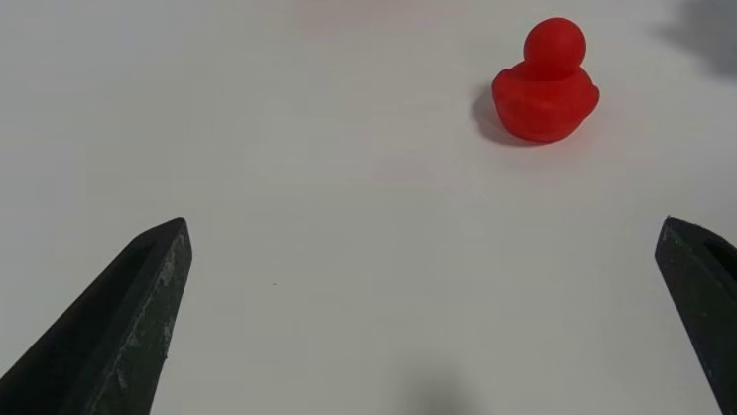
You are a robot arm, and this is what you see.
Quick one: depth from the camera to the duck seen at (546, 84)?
264 mm
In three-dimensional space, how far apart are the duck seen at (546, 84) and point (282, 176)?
114 mm
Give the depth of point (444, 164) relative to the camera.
267 mm
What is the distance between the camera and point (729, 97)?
290 mm
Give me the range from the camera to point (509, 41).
340 mm
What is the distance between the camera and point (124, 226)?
251 mm
